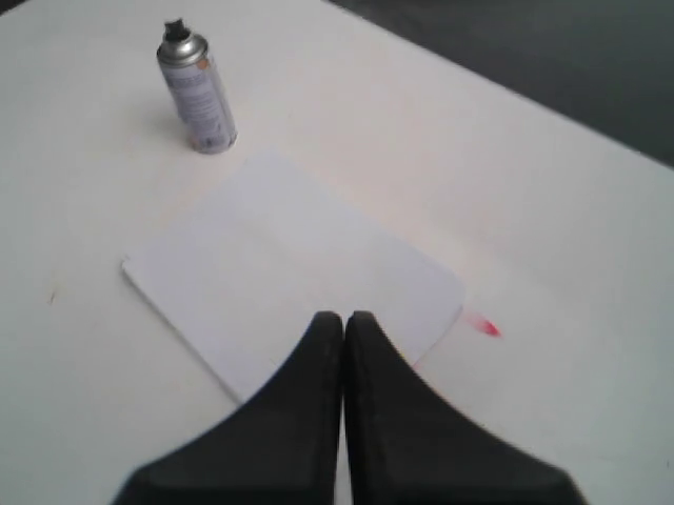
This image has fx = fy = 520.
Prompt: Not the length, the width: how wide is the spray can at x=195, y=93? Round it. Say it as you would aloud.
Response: Six centimetres.

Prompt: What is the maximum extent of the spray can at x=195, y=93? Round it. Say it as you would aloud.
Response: Sixteen centimetres.

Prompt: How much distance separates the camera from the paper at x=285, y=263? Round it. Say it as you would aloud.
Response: Fifty-seven centimetres.

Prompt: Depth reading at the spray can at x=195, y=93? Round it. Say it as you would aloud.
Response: Sixty-one centimetres.

